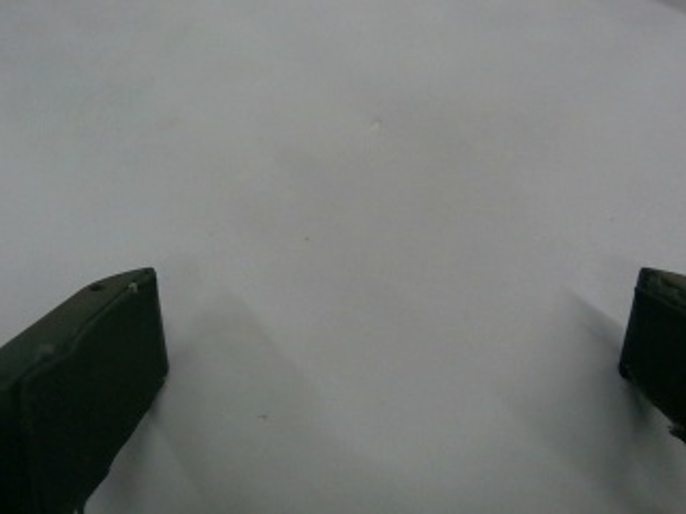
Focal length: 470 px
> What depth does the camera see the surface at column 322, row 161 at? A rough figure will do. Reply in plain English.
Looks like 0.12 m.
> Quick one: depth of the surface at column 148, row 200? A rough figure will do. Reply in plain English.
Looks like 0.11 m.
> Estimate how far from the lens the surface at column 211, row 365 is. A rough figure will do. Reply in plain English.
Approximately 0.10 m.
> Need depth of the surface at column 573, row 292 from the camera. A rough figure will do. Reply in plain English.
It's about 0.10 m away.
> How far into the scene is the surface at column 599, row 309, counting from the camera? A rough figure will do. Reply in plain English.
0.10 m from the camera.
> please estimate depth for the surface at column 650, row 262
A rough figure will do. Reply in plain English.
The depth is 0.10 m.
